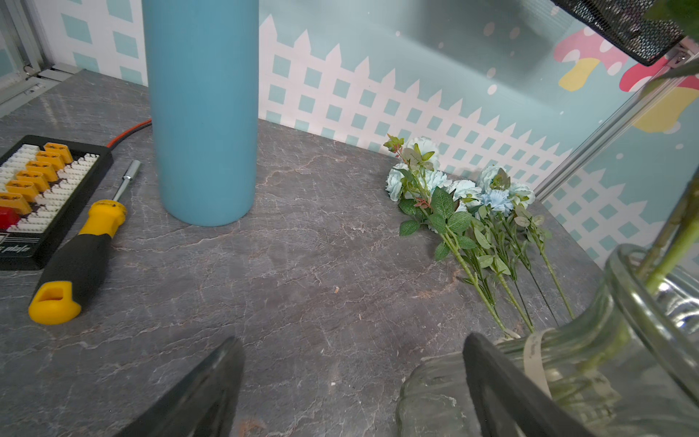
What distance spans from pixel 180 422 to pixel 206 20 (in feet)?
0.662

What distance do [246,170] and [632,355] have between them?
0.301 metres

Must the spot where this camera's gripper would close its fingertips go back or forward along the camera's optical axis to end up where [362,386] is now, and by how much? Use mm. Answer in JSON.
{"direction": "forward", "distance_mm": 139}

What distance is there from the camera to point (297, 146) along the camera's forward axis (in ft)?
1.516

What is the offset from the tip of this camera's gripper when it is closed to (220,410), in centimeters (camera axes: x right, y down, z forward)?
(-4.5, 1.2, -1.4)

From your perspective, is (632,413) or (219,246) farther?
(219,246)

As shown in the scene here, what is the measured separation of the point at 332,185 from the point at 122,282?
0.285 m

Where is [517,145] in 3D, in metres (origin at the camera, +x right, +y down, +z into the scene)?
(0.462, -0.175, 0.685)

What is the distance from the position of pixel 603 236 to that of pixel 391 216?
65.2 centimetres

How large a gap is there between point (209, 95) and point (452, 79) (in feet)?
1.667

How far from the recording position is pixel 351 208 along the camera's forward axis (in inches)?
15.85

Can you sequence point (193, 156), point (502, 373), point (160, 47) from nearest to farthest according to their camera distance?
point (502, 373) < point (160, 47) < point (193, 156)

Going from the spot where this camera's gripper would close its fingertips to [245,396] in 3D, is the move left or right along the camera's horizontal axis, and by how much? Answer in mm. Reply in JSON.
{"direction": "left", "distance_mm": 87}

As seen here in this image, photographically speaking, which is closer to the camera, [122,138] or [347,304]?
[347,304]

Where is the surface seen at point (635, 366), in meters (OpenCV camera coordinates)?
(0.119, 0.061, 0.103)

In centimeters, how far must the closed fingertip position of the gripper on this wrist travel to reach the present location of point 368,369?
18.2

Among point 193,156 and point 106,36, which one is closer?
point 193,156

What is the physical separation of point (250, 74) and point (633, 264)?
0.265 meters

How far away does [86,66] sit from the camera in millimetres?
409

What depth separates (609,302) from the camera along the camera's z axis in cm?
10.7

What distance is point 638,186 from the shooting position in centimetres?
61.1

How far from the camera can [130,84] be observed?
399mm

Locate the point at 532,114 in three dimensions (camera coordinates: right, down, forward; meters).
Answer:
(0.459, -0.233, 0.625)

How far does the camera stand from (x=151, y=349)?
0.638 ft

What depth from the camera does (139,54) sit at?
41.2 cm

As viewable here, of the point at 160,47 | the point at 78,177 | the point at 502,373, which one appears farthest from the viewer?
the point at 78,177

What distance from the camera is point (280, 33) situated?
426mm
